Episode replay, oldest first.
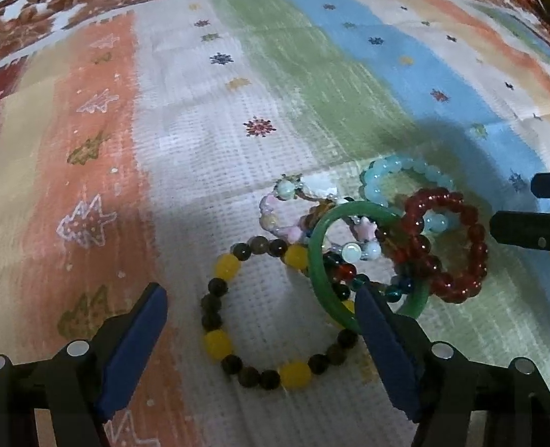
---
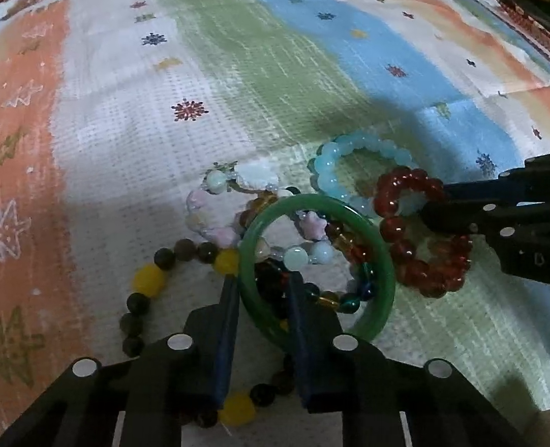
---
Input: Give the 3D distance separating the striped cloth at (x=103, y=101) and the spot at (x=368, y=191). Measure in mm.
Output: 184 mm
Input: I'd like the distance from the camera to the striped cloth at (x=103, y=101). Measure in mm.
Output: 181 mm
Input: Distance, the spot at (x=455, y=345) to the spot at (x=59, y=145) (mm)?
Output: 254 mm
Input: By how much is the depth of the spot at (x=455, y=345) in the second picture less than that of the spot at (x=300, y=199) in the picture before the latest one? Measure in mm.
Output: 60 mm
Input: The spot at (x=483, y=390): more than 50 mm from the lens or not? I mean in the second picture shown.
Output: yes
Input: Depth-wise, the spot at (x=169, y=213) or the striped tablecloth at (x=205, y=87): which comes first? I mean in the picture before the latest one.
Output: the spot at (x=169, y=213)
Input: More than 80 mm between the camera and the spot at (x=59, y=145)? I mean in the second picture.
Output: yes
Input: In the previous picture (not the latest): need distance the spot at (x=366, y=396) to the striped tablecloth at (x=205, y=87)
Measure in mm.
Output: 258 mm
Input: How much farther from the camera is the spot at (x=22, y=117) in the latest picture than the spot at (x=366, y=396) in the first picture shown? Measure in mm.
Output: 38 mm
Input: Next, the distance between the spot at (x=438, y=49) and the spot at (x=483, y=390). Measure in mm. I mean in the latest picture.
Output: 351 mm
